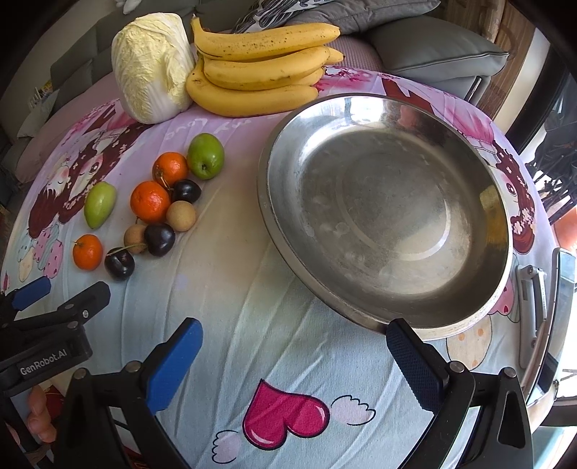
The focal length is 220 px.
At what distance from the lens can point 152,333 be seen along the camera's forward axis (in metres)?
0.137

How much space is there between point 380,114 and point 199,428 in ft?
1.094

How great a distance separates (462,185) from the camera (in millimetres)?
179

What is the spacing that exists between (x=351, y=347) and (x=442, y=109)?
15.19 inches

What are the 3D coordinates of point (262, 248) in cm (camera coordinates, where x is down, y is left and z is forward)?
(-0.4, 2.2, 16.3)

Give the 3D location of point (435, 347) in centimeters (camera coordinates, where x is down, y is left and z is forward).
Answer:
(6.8, -10.4, 12.7)

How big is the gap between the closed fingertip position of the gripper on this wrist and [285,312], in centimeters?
1.6

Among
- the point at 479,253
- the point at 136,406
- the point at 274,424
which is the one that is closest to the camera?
the point at 136,406

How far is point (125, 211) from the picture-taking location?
183 millimetres

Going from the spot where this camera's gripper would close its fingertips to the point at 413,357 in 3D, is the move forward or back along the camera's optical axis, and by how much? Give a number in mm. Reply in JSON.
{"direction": "back", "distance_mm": 54}

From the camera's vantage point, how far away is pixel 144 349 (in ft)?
0.434

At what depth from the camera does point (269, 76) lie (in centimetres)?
19.0

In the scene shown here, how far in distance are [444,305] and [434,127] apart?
19.2 centimetres

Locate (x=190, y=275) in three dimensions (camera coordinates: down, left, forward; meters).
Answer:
(0.016, 0.078, 0.155)

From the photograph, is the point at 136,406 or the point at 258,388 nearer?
the point at 136,406

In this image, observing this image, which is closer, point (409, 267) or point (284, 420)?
point (284, 420)

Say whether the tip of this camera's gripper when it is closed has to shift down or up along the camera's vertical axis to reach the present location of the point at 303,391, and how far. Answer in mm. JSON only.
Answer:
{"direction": "down", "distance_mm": 51}

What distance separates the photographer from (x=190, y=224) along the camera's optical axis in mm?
165

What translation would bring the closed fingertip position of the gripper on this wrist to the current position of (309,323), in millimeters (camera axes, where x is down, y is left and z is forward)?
(9, -10, 12)

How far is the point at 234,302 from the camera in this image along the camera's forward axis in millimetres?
147

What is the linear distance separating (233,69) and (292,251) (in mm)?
227

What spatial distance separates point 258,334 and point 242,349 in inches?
0.57

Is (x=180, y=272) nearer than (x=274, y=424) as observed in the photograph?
No

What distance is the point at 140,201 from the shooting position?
5.88 inches

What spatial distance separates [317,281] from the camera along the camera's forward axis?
12.4cm

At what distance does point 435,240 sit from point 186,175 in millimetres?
235

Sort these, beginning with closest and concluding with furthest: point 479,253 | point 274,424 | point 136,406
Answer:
1. point 136,406
2. point 274,424
3. point 479,253
